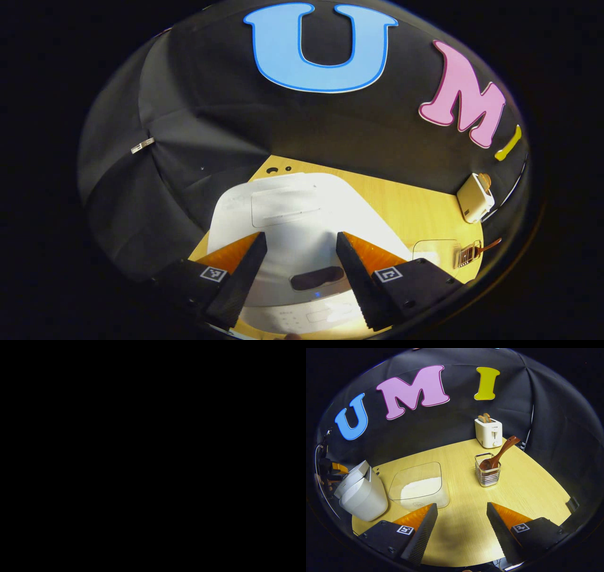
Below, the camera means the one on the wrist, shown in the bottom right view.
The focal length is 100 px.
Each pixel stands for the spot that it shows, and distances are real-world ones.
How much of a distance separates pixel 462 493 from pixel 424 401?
52.7 centimetres

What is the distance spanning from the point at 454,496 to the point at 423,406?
515 millimetres

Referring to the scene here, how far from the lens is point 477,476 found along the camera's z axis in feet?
1.287

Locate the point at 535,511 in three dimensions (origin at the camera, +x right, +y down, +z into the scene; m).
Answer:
(0.263, 0.188, 0.208)

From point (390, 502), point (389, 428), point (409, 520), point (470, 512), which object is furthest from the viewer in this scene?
point (389, 428)

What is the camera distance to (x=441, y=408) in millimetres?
493

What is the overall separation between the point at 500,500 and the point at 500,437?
1.307ft

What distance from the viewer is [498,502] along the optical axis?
286 millimetres

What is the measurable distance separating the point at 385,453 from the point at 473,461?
0.617m

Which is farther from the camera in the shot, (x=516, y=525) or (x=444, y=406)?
(x=444, y=406)

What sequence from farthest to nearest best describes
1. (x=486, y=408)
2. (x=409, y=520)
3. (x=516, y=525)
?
(x=486, y=408), (x=409, y=520), (x=516, y=525)

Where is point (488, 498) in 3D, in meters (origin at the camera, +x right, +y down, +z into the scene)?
(0.117, 0.151, 0.313)

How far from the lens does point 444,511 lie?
11.83 inches

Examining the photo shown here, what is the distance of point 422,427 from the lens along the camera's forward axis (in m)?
0.558

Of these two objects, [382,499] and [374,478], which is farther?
[374,478]

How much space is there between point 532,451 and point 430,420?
776mm

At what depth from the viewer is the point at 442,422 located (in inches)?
22.44

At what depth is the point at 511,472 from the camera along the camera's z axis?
38.3 centimetres

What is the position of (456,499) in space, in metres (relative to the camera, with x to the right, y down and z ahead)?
(0.006, 0.161, 0.339)

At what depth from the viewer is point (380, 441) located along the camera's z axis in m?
0.518

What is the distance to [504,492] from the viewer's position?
31.5 cm

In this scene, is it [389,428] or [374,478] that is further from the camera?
[389,428]

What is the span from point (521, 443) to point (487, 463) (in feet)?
1.931
